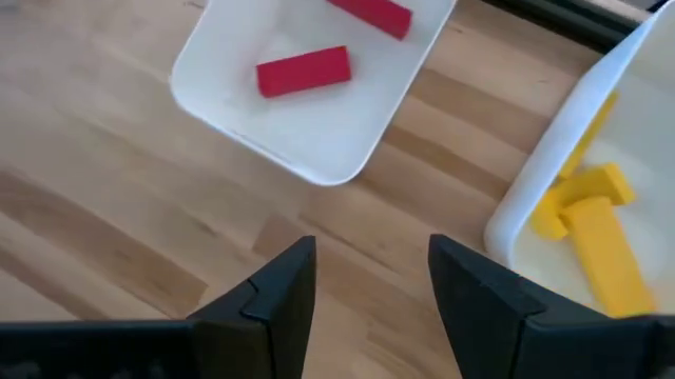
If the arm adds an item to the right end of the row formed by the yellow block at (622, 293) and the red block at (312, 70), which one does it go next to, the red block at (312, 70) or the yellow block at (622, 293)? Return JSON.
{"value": "the yellow block"}

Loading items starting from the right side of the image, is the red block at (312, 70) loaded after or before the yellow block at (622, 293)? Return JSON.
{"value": "after"}

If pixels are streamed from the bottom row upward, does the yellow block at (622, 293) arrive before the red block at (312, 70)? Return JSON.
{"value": "yes"}

